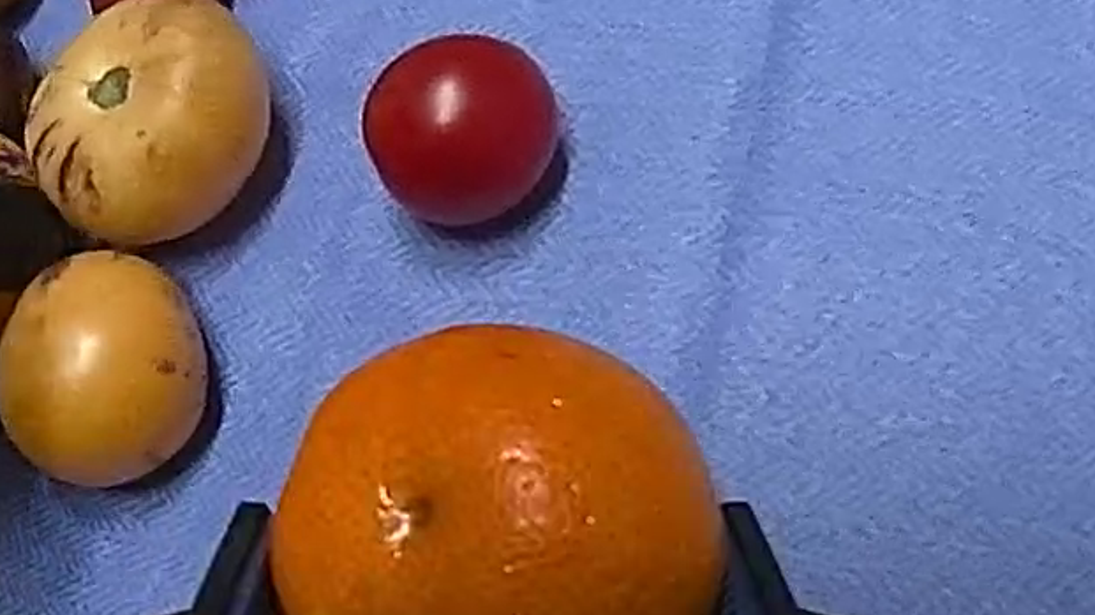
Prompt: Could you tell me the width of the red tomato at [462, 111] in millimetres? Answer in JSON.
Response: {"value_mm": 29}

